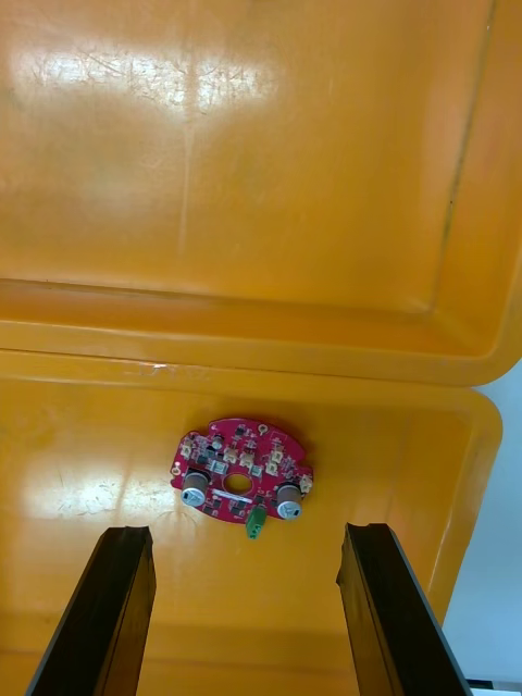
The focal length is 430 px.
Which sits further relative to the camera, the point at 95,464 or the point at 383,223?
the point at 95,464

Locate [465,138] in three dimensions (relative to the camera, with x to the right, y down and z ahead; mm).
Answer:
(118, -109, 231)

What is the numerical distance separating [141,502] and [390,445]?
0.585ft

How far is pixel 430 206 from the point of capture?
0.24 m

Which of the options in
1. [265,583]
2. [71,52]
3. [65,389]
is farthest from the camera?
[265,583]

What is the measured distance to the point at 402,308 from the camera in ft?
0.85

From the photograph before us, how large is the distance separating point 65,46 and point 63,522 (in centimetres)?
30.2

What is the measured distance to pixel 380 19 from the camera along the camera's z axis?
216 mm

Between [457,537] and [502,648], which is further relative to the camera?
[502,648]

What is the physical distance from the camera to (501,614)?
1.097ft

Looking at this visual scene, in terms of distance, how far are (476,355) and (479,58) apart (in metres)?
0.16

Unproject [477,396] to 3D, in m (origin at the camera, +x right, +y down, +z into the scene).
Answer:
(0.111, 0.029, 0.207)

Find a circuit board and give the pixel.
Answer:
(241,483)

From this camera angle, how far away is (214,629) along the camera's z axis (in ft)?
1.12

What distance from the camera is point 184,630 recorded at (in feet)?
1.12

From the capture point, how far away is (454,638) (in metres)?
0.34

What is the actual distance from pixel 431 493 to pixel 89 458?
22.0 cm

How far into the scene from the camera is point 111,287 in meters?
0.26
